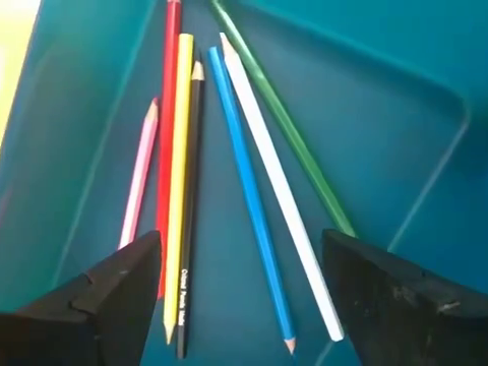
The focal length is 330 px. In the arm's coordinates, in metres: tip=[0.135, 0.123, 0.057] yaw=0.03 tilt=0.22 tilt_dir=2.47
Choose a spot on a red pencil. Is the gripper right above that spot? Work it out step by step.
Red pencil: at (173, 18)
Spot straight below the gripper: (251, 193)
Gap right in the picture: about -0.041 m
Gap up in the picture: about 0.088 m
Picture right, in the arm's axes = (cos(yaw), sin(yaw)) = (cos(0.03), sin(0.03)) = (1.000, 0.030)
Picture up, in the arm's axes = (-sin(yaw), cos(yaw)) = (-0.030, 1.000)
Move = gap right * picture right + gap up * picture up = -0.041 * (1.000, 0.030) + 0.088 * (-0.030, 1.000) = (-0.044, 0.087) m
Goal = tip + move = (0.135, 0.123) + (-0.044, 0.087) = (0.091, 0.210) m
Length of the move = sqrt((-0.044)^2 + 0.087^2) = 0.097 m
Lined up (within 0.02 m)? 0.097 >= 0.02, so no
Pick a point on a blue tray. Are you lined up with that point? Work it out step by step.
Blue tray: at (402, 75)
Spot straight below the gripper: (251, 193)
Gap right in the picture: about 0.070 m
Gap up in the picture: about 0.059 m
Picture right, in the arm's axes = (cos(yaw), sin(yaw)) = (cos(0.03), sin(0.03)) = (1.000, 0.030)
Picture up, in the arm's axes = (-sin(yaw), cos(yaw)) = (-0.030, 1.000)
Move = gap right * picture right + gap up * picture up = 0.070 * (1.000, 0.030) + 0.059 * (-0.030, 1.000) = (0.068, 0.061) m
Goal = tip + move = (0.135, 0.123) + (0.068, 0.061) = (0.203, 0.184) m
Length of the move = sqrt(0.068^2 + 0.061^2) = 0.091 m
Lined up (within 0.02 m)? 0.091 >= 0.02, so no
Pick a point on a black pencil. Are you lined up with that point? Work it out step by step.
Black pencil: at (198, 69)
Spot straight below the gripper: (251, 193)
Gap right in the picture: about -0.028 m
Gap up in the picture: about 0.063 m
Picture right, in the arm's axes = (cos(yaw), sin(yaw)) = (cos(0.03), sin(0.03)) = (1.000, 0.030)
Picture up, in the arm's axes = (-sin(yaw), cos(yaw)) = (-0.030, 1.000)
Move = gap right * picture right + gap up * picture up = -0.028 * (1.000, 0.030) + 0.063 * (-0.030, 1.000) = (-0.030, 0.062) m
Goal = tip + move = (0.135, 0.123) + (-0.030, 0.062) = (0.105, 0.185) m
Length of the move = sqrt((-0.030)^2 + 0.062^2) = 0.069 m
Lined up (within 0.02 m)? 0.069 >= 0.02, so no
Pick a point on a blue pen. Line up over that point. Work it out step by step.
Blue pen: at (232, 113)
Spot straight below the gripper: (251, 193)
Gap right in the picture: about -0.011 m
Gap up in the picture: about 0.041 m
Picture right, in the arm's axes = (cos(yaw), sin(yaw)) = (cos(0.03), sin(0.03)) = (1.000, 0.030)
Picture up, in the arm's axes = (-sin(yaw), cos(yaw)) = (-0.030, 1.000)
Move = gap right * picture right + gap up * picture up = -0.011 * (1.000, 0.030) + 0.041 * (-0.030, 1.000) = (-0.012, 0.041) m
Goal = tip + move = (0.135, 0.123) + (-0.012, 0.041) = (0.123, 0.164) m
Length of the move = sqrt((-0.012)^2 + 0.041^2) = 0.043 m
Lined up before the move (within 0.02 m)? 0.043 >= 0.02, so no
